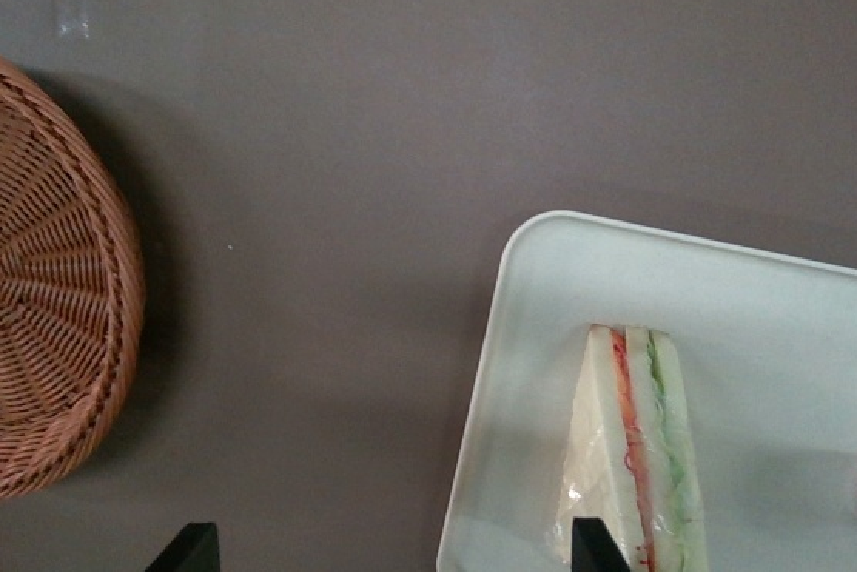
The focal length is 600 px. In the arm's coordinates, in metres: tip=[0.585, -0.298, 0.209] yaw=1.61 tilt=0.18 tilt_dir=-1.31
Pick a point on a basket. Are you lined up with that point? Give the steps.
Basket: at (39, 253)
Where the gripper would land: (472, 327)
Gap right in the image ≈ -0.283 m
Gap up in the image ≈ 0.043 m
Image right, in the arm's axes = (cos(yaw), sin(yaw)) = (cos(1.61), sin(1.61)) = (-0.039, 0.999)
Image up, in the arm's axes = (-sin(yaw), cos(yaw)) = (-0.999, -0.039)
Move = gap right × image right + gap up × image up = -0.283 × (-0.039, 0.999) + 0.043 × (-0.999, -0.039) = (-0.032, -0.284) m
New position = tip + move = (0.585, -0.298) + (-0.032, -0.284) = (0.553, -0.582) m
Distance to move = √((-0.032)² + (-0.284)²) = 0.286 m
Lined up (within 0.02 m)? 0.286 ≥ 0.02, so no
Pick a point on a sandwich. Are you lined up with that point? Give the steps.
Sandwich: at (628, 474)
Where the gripper would land: (472, 327)
Gap right in the image ≈ 0.083 m
Gap up in the image ≈ -0.050 m
Image right, in the arm's axes = (cos(yaw), sin(yaw)) = (cos(1.61), sin(1.61)) = (-0.039, 0.999)
Image up, in the arm's axes = (-sin(yaw), cos(yaw)) = (-0.999, -0.039)
Move = gap right × image right + gap up × image up = 0.083 × (-0.039, 0.999) + (-0.050) × (-0.999, -0.039) = (0.047, 0.085) m
New position = tip + move = (0.585, -0.298) + (0.047, 0.085) = (0.632, -0.213) m
Distance to move = √(0.047² + 0.085²) = 0.097 m
Lined up (within 0.02 m)? 0.097 ≥ 0.02, so no
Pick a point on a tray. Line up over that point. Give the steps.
Tray: at (803, 353)
Where the gripper would land: (472, 327)
Gap right in the image ≈ 0.186 m
Gap up in the image ≈ -0.008 m
Image right, in the arm's axes = (cos(yaw), sin(yaw)) = (cos(1.61), sin(1.61)) = (-0.039, 0.999)
Image up, in the arm's axes = (-sin(yaw), cos(yaw)) = (-0.999, -0.039)
Move = gap right × image right + gap up × image up = 0.186 × (-0.039, 0.999) + (-0.008) × (-0.999, -0.039) = (0.001, 0.186) m
New position = tip + move = (0.585, -0.298) + (0.001, 0.186) = (0.586, -0.112) m
Distance to move = √(0.001² + 0.186²) = 0.186 m
Already lined up (within 0.02 m)? 0.186 ≥ 0.02, so no
